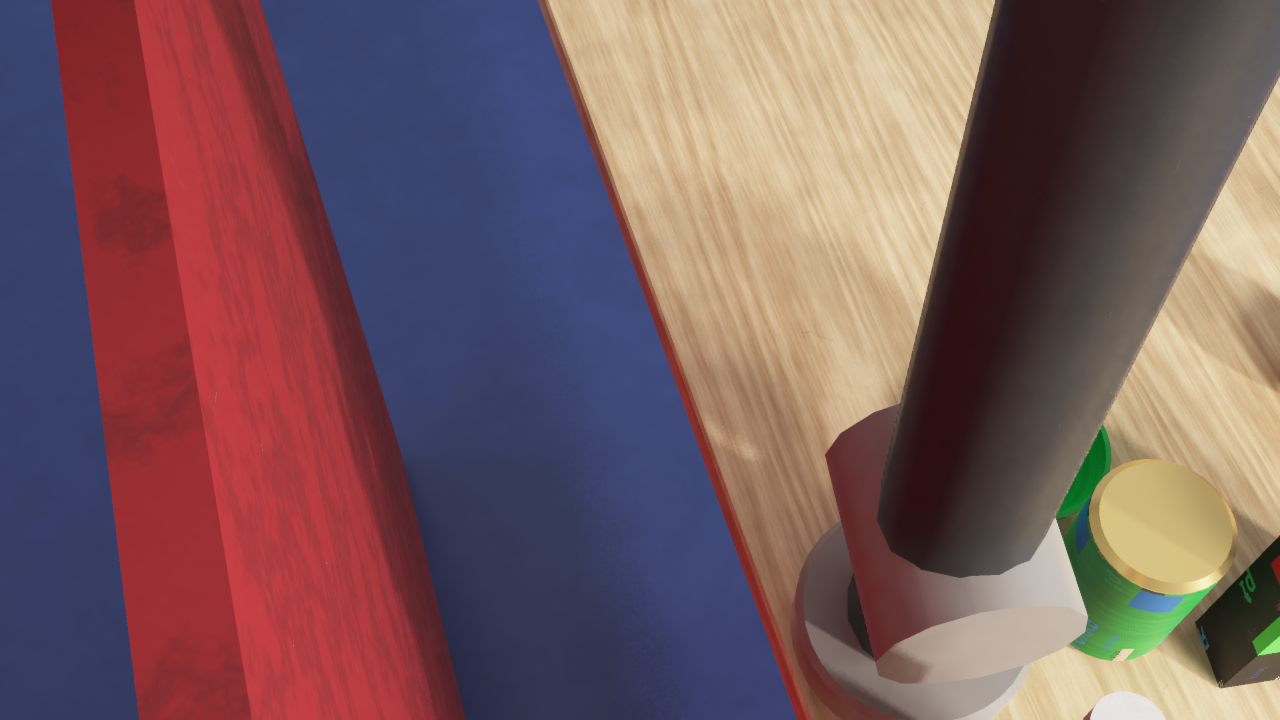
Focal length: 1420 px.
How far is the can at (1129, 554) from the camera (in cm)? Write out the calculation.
Real size ≈ 7.3 cm
Endpoints: (1081, 509), (1189, 610)
Apparent size = √((1189 − 1081)² + (610 − 509)²) = 148 px
Distance = focal length × real size ÷ apparent size = 1420 × 7.3 ÷ 148 = 70.0 cm
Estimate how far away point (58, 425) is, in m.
1.682
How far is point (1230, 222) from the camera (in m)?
0.943
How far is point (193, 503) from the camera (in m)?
0.286
